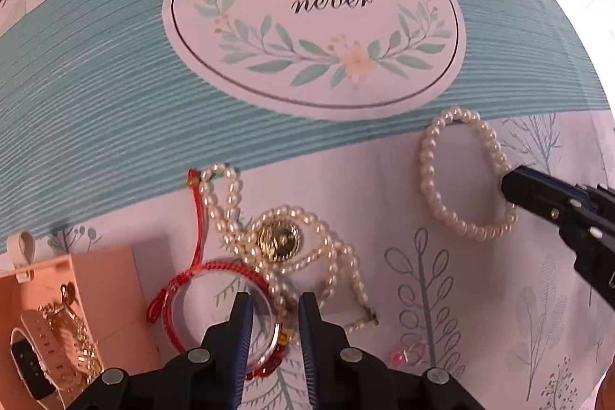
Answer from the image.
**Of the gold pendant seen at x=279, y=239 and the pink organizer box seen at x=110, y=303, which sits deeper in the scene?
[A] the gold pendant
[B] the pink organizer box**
[A]

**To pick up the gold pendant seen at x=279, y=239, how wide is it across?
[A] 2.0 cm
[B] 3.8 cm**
[A]

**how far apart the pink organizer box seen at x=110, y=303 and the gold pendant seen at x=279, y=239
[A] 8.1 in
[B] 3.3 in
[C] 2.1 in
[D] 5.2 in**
[B]

